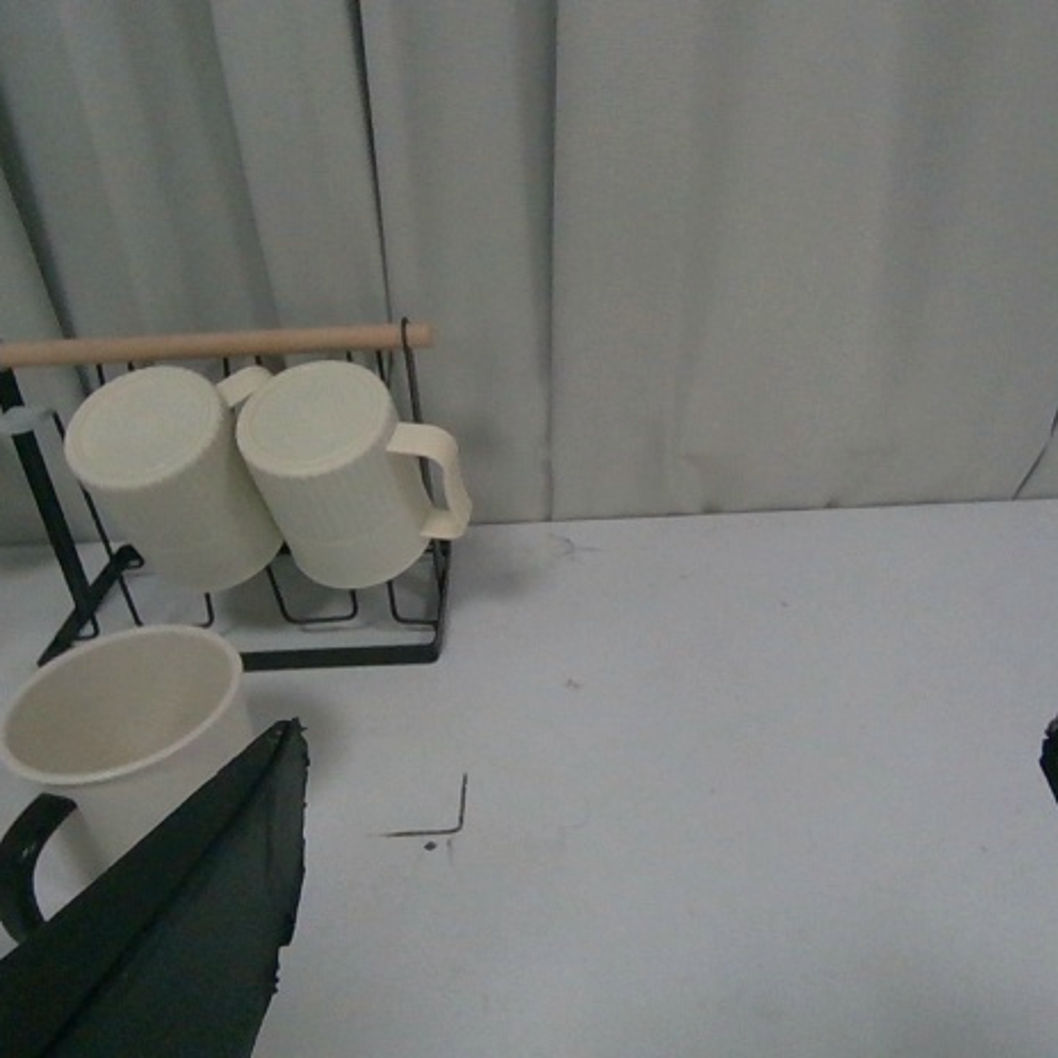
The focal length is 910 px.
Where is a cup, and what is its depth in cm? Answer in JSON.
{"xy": [151, 436], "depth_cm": 42.0}
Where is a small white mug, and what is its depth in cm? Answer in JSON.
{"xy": [329, 452], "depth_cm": 41.7}
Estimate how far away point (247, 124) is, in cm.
46.2
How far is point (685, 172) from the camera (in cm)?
49.7
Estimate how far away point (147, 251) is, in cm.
49.7
